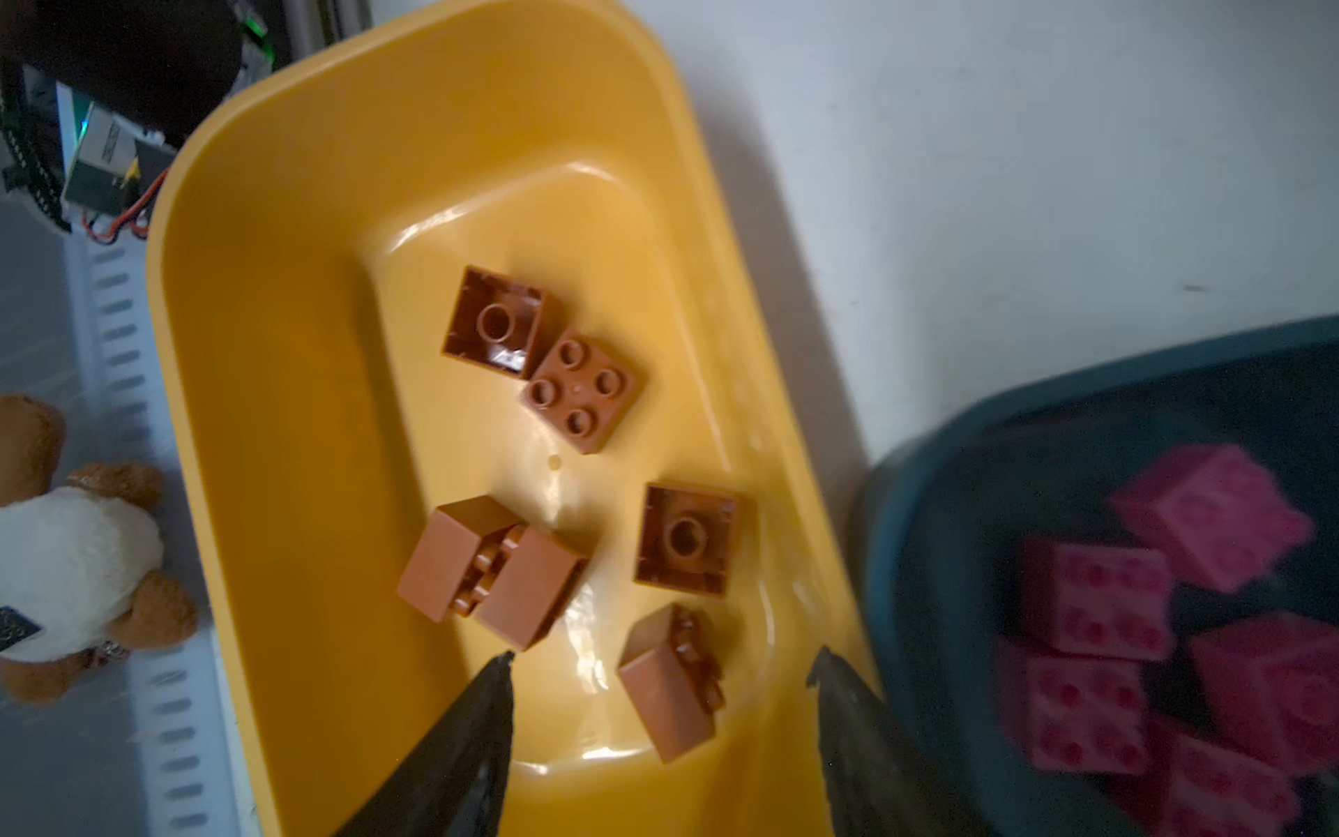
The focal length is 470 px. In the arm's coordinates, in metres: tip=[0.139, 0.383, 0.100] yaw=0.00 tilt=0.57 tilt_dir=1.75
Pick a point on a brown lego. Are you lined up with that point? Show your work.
Brown lego: at (671, 684)
Where the gripper would land: (684, 587)
Error right in the image ≈ -0.004 m
Error up in the image ≈ -0.026 m
Image right, in the arm's axes = (cos(yaw), sin(yaw)) = (cos(0.00), sin(0.00)) = (1.000, 0.000)
Image up, in the arm's axes = (-sin(yaw), cos(yaw)) = (0.000, 1.000)
Move = error right × image right + error up × image up = -0.004 × (1.000, 0.000) + (-0.026) × (0.000, 1.000) = (-0.004, -0.026) m
Target = tip + move = (0.139, 0.383) + (-0.004, -0.026) = (0.135, 0.357) m
Distance to move = √((-0.004)² + (-0.026)²) = 0.026 m
Lined up (within 0.02 m)? 0.026 ≥ 0.02, so no
